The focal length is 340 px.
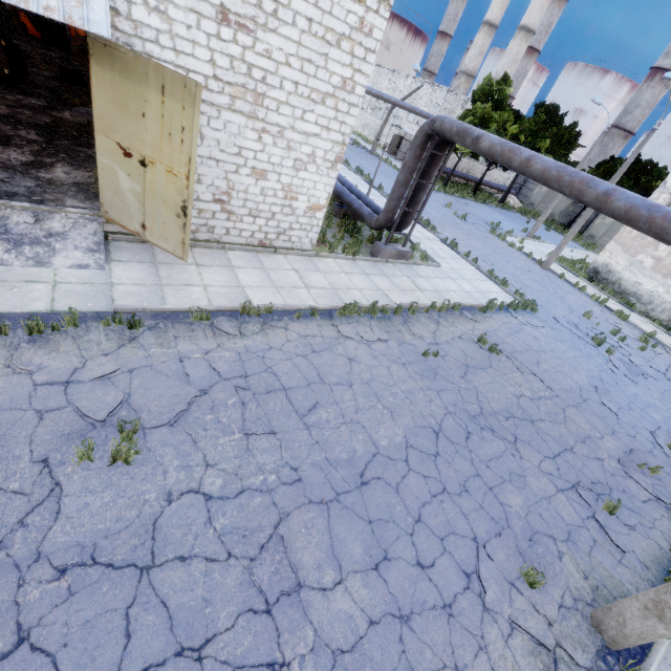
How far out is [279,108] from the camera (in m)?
8.98

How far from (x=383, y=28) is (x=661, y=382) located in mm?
16878

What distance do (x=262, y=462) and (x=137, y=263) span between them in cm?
619

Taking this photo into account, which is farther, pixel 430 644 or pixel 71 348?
pixel 71 348

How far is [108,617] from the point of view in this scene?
143 inches

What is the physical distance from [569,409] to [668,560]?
157 inches

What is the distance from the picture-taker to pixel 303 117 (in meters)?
9.40

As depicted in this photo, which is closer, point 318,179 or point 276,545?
point 276,545

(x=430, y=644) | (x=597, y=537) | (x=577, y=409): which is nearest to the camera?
(x=430, y=644)

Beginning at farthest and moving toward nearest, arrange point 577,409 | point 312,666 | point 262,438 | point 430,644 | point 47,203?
point 577,409 > point 47,203 > point 262,438 > point 430,644 > point 312,666

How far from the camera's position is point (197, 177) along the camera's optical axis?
30.2 ft

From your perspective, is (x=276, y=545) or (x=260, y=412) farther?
(x=260, y=412)

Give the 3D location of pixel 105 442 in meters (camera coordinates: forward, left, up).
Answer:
(4.90, 3.36, -1.57)

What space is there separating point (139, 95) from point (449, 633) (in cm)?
1075

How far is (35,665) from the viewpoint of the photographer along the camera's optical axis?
3.24 m

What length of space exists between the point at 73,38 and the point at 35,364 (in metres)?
25.4

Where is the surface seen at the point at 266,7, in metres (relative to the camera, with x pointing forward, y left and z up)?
(7.54, 1.54, 7.37)

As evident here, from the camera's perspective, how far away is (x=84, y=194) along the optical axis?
9406 mm

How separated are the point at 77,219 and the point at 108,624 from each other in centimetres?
872

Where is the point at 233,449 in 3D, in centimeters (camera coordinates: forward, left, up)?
(557, 170, -189)

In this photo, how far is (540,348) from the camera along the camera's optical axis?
12680 millimetres

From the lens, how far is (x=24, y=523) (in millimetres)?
3996

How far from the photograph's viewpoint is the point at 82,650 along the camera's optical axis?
134 inches
